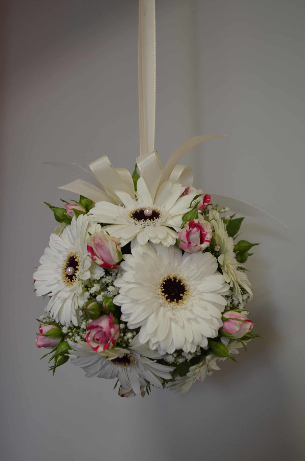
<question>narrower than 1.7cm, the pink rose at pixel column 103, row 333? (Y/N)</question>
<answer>N</answer>
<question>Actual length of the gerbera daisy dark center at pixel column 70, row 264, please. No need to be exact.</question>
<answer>3cm</answer>
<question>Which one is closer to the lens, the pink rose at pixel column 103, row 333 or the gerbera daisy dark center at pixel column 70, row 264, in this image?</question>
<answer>The pink rose</answer>
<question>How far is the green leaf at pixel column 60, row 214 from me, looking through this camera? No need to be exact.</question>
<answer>40cm</answer>
